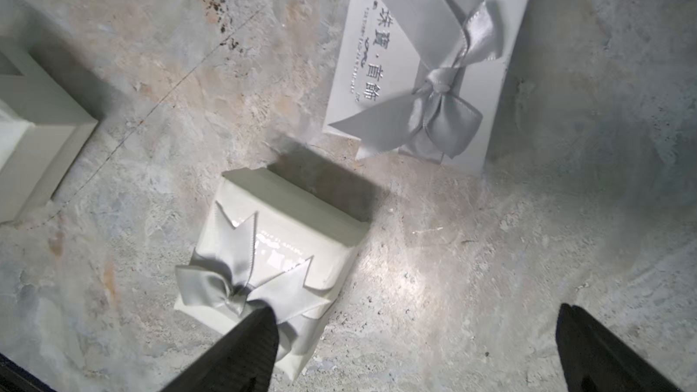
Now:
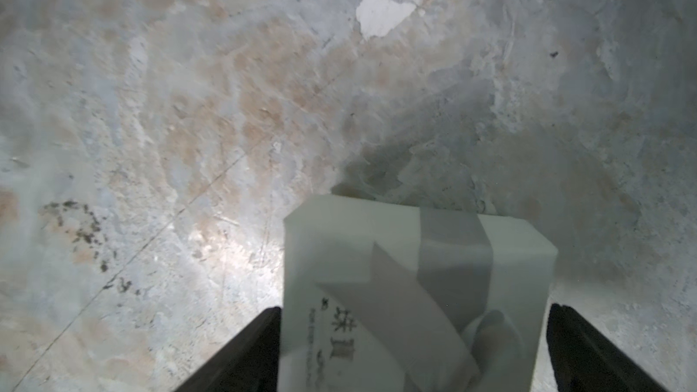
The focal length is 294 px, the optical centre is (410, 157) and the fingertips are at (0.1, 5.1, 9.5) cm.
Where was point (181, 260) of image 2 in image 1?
[273, 30]
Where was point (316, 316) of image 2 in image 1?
[368, 13]
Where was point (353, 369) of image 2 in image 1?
[386, 54]
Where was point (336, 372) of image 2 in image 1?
[376, 55]
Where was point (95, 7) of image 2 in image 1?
out of view
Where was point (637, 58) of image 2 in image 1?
out of view
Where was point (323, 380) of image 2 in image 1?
[366, 59]
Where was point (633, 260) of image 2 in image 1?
[601, 74]
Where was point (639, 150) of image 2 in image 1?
out of view
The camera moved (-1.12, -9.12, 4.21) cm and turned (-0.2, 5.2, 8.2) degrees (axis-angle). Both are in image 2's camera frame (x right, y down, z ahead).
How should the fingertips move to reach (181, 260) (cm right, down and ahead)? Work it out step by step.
Match in image 1: (273, 30)
Lens distortion: small, but non-square pixels can throw off triangulation
Estimated depth ≈ 11.4 cm
Right of the camera ≈ -8.9 cm
Down from the camera ≈ 3.7 cm
Offset = (right, down, depth) - fingertips = (-8.9, 3.7, 11.4) - (0.1, 5.1, 9.5) = (-9.0, -1.4, 1.9) cm
Between the fingers? no
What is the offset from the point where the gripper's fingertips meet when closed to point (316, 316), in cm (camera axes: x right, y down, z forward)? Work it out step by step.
Match in image 1: (368, 13)
Lens distortion: small, but non-square pixels can throw off triangulation
Estimated depth ≈ 8.3 cm
Right of the camera ≈ -2.7 cm
Down from the camera ≈ 4.2 cm
Offset = (right, down, depth) - fingertips = (-2.7, 4.2, 8.3) - (0.1, 5.1, 9.5) = (-2.8, -0.9, -1.2) cm
Between the fingers? maybe
